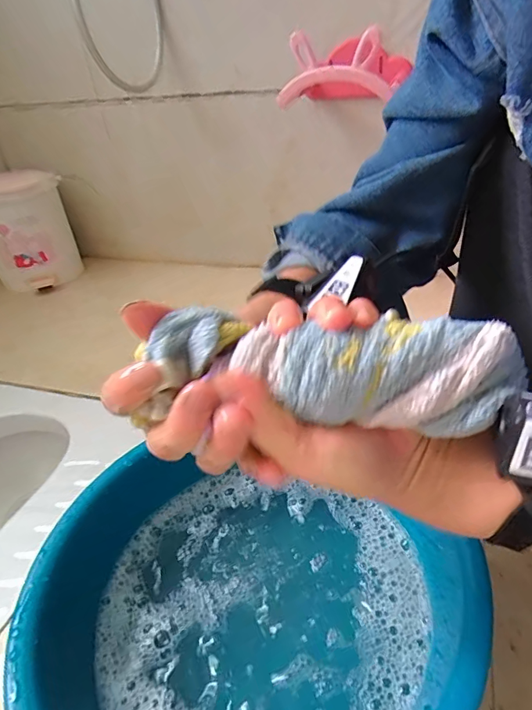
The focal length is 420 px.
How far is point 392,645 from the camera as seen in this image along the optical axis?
0.319m

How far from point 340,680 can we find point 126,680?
0.166 m

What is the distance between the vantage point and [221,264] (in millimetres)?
1207

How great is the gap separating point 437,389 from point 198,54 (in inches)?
45.21

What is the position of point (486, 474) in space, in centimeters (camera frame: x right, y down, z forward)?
(10.8, 5.9, 19.1)

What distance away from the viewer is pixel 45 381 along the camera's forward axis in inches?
31.70

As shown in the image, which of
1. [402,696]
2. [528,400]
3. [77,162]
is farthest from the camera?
[77,162]

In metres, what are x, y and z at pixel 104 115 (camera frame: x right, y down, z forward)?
(-0.367, -0.553, 1.024)

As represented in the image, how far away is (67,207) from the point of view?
46.49 inches

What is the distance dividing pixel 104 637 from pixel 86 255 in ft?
3.833

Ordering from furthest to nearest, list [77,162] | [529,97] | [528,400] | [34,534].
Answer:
1. [77,162]
2. [34,534]
3. [529,97]
4. [528,400]

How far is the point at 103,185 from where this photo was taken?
112.5 centimetres

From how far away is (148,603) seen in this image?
37.4 cm

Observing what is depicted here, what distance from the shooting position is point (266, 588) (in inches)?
14.64

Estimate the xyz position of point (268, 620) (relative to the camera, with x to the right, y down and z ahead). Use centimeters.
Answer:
(0.3, 22.7, 35.0)

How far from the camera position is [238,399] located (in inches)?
7.25

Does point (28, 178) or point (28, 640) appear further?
point (28, 178)

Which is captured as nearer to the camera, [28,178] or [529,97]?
[529,97]

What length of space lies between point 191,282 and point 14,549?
2.365ft

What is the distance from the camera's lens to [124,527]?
418 mm

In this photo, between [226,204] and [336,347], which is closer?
[336,347]

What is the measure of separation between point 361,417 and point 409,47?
91.5cm

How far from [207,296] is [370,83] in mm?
560
